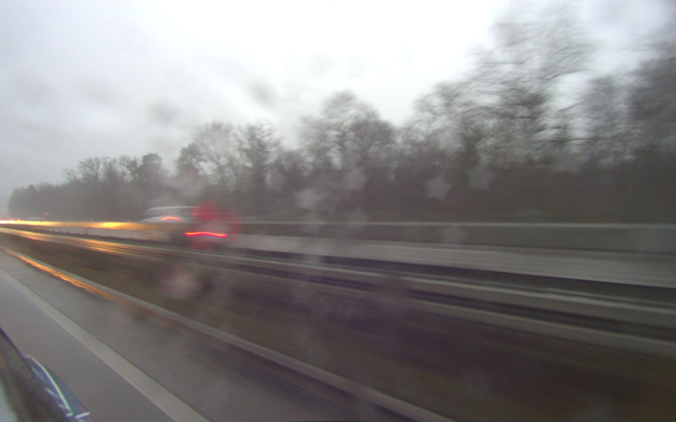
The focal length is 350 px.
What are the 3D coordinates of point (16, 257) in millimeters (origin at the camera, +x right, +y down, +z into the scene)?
(-12633, 1835, 14014)

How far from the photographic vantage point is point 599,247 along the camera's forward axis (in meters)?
2.64

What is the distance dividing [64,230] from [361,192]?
27341mm

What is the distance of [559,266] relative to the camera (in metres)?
3.08

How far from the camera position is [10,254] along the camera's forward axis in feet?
50.7

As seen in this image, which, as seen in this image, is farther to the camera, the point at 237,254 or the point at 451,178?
the point at 451,178

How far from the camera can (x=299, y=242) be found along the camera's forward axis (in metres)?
4.62

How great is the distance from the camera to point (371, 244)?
3.94 metres

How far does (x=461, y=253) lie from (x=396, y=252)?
0.69 metres

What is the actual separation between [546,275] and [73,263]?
12056 mm

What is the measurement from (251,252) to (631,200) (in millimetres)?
9074

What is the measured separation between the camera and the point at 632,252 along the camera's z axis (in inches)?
95.1

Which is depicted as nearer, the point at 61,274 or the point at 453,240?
the point at 453,240

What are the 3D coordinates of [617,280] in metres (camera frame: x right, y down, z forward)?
(2.39, 0.58, 2.96)

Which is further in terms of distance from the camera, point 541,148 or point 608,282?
point 541,148

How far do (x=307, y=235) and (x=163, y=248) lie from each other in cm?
497

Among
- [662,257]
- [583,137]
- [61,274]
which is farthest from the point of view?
[583,137]

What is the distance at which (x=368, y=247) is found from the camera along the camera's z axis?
12.8 feet

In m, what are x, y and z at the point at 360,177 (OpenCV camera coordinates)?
(3.01, -3.53, 39.02)

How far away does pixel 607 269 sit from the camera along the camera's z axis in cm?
277

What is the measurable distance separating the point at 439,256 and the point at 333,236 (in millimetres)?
1397

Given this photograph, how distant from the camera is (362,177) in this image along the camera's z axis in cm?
3906

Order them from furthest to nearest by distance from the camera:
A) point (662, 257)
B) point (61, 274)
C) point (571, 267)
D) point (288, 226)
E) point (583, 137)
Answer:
point (583, 137) > point (61, 274) > point (288, 226) > point (571, 267) > point (662, 257)
